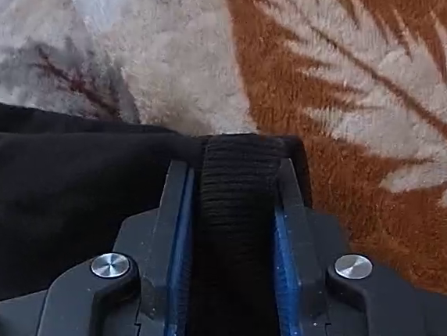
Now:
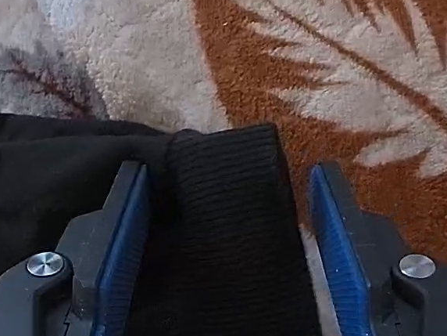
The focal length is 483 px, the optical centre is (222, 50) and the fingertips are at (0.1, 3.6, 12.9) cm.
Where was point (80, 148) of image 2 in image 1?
[104, 147]
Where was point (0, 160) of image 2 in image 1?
[20, 152]
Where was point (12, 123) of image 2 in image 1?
[38, 118]
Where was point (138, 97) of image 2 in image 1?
[172, 106]
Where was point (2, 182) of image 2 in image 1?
[20, 173]
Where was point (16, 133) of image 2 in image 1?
[42, 128]
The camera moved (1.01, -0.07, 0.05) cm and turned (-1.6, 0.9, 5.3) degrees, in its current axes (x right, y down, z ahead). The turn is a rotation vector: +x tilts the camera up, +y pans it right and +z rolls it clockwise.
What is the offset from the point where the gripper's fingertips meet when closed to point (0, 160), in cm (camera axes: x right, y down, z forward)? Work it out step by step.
In image 1: (20, 152)
Lens distortion: too large to triangulate
Depth: about 14.7 cm
Right of the camera: about -7.5 cm
Down from the camera: about 3.7 cm
Offset = (right, down, depth) - fingertips = (-7.5, 3.7, 14.7) - (0.1, 3.6, 12.9) = (-7.6, 0.1, 1.8) cm
Would the fingertips close on that exact spot? no
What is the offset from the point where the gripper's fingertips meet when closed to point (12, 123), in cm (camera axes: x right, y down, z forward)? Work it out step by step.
In image 1: (38, 118)
Lens distortion: too large to triangulate
Depth: about 16.9 cm
Right of the camera: about -7.9 cm
Down from the camera: about 2.7 cm
Offset = (right, down, depth) - fingertips = (-7.9, 2.7, 16.9) - (0.1, 3.6, 12.9) = (-8.0, -0.9, 4.0) cm
Would the fingertips close on that exact spot? no
